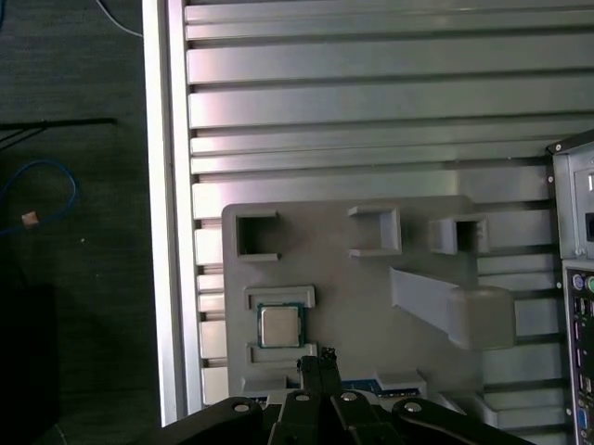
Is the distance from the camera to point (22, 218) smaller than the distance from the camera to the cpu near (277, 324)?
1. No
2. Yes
1
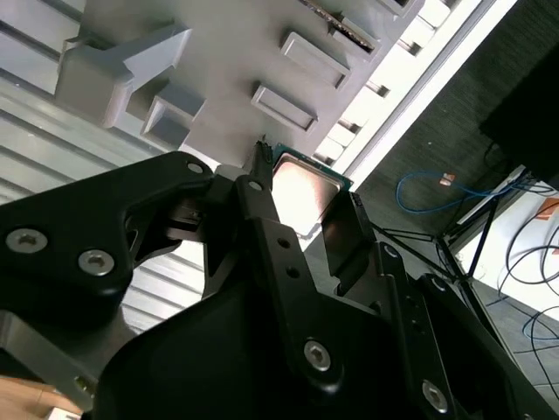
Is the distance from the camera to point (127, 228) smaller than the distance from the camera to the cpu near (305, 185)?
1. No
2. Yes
2
